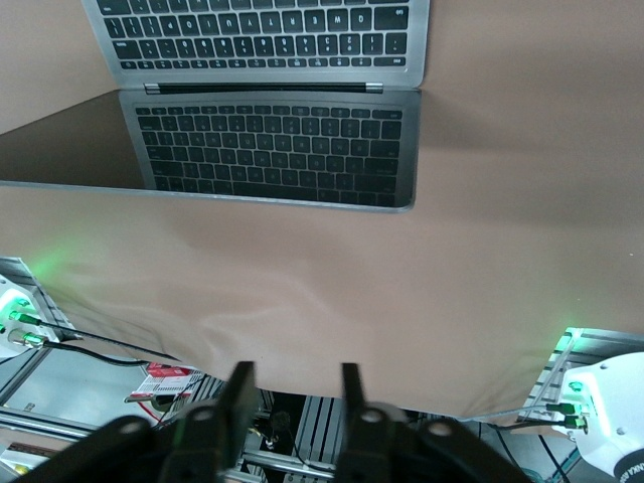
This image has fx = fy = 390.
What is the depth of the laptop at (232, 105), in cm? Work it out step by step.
True span ≈ 26.1 cm
Edge pixels: (121, 105), (419, 105)
Span in the image = 419 - 121 = 298 px
Depth = focal length · true span / span in the image = 390 · 26.1 / 298 = 34.2 cm
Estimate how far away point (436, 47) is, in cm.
31.5
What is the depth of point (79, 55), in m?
0.377
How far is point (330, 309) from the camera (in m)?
0.544
